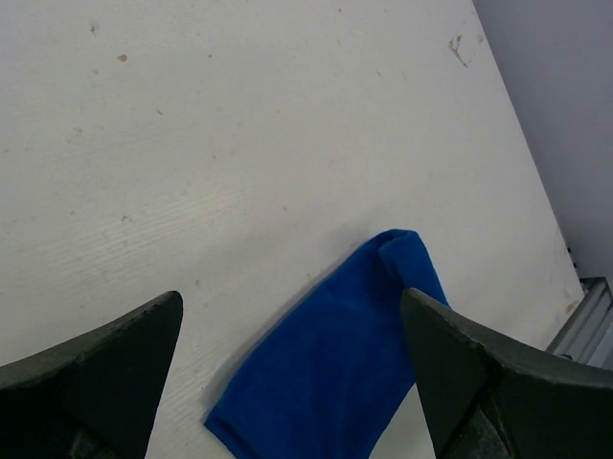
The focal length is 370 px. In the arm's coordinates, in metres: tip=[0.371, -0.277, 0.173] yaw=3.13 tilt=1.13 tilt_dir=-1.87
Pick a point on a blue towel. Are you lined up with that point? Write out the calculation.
Blue towel: at (318, 391)
Going straight down, the gripper lands at: (187, 301)
Offset right in the image ≈ 0.113 m
Offset up in the image ≈ -0.075 m
Image right, in the arm's axes = (cos(yaw), sin(yaw)) = (cos(3.13), sin(3.13)) = (-1.000, 0.012)
Image up, in the arm's axes = (-sin(yaw), cos(yaw)) = (-0.012, -1.000)
Move = offset right · image right + offset up · image up = 0.113 · (-1.000, 0.012) + (-0.075) · (-0.012, -1.000) = (-0.112, 0.076) m
Goal = tip + move = (0.371, -0.277) + (-0.112, 0.076) = (0.259, -0.201) m
Length of the move = √((-0.112)² + 0.076²) = 0.135 m
Lined up (within 0.02 m)? 0.135 ≥ 0.02, so no
